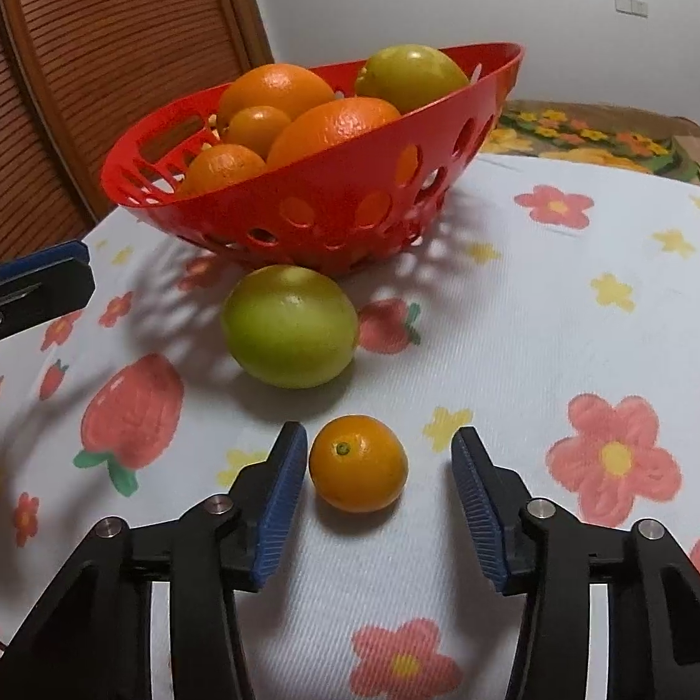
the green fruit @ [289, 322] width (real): 52 mm.
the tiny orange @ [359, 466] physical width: 29 mm.
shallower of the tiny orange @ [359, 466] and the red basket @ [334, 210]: The tiny orange.
